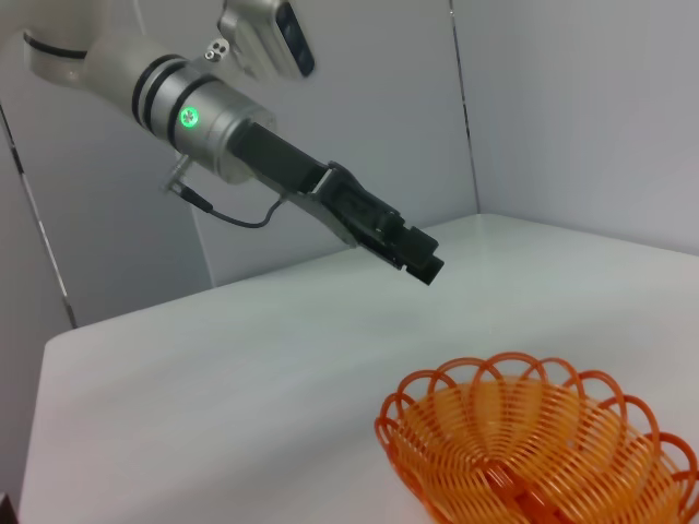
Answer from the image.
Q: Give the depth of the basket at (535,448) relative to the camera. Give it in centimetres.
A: About 35.2 cm
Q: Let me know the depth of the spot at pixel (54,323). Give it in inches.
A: About 44.4 in
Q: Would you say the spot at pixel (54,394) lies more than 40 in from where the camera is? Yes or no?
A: No
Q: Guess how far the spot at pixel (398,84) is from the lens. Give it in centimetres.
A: About 88.1 cm
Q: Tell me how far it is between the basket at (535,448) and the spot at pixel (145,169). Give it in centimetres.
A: About 91.1 cm
